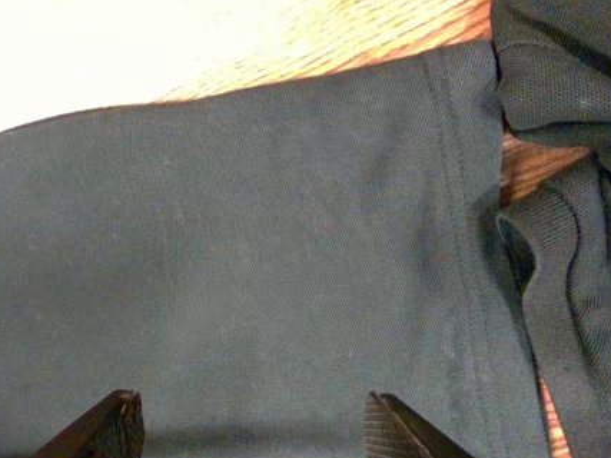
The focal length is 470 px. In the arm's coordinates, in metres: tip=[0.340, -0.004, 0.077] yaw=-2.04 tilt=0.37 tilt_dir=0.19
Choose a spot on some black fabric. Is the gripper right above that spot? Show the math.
Black fabric: at (605, 50)
Going straight down, the gripper lands at: (307, 302)
Gap right in the image ≈ 0.089 m
Gap up in the image ≈ 0.085 m
Image right, in the arm's axes = (cos(yaw), sin(yaw)) = (cos(-2.04), sin(-2.04)) = (-0.452, -0.892)
Image up, in the arm's axes = (-sin(yaw), cos(yaw)) = (0.892, -0.452)
Move = gap right · image right + gap up · image up = 0.089 · (-0.452, -0.892) + 0.085 · (0.892, -0.452) = (0.036, -0.118) m
Goal = tip + move = (0.340, -0.004) + (0.036, -0.118) = (0.376, -0.122) m
Length of the move = √(0.036² + (-0.118)²) = 0.123 m
Lined up (within 0.02 m)? 0.123 ≥ 0.02, so no
